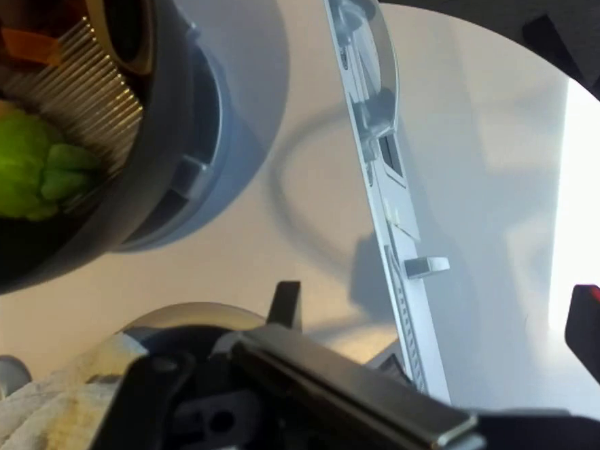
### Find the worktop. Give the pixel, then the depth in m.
column 320, row 200, 0.25m

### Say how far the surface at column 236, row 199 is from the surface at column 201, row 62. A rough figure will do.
I'd say 0.07m.

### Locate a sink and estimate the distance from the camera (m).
I can't spot any sink.

